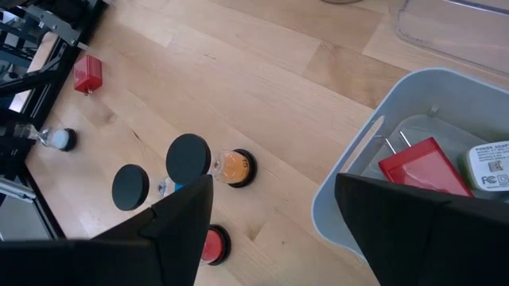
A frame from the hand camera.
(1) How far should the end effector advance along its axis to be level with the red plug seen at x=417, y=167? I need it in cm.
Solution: 9 cm
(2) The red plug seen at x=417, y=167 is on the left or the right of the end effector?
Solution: Right
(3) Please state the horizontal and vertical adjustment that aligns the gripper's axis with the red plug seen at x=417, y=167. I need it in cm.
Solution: Right: 12 cm and down: 3 cm
